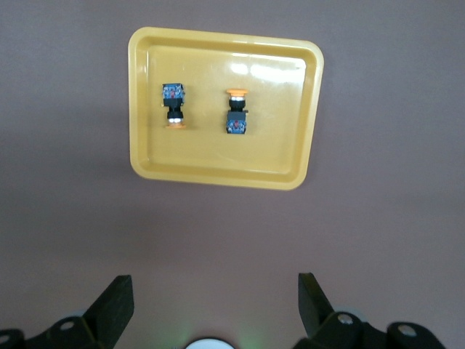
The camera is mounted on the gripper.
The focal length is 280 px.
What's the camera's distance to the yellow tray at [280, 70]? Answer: 50.2 centimetres
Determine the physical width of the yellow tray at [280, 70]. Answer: 33.3 centimetres
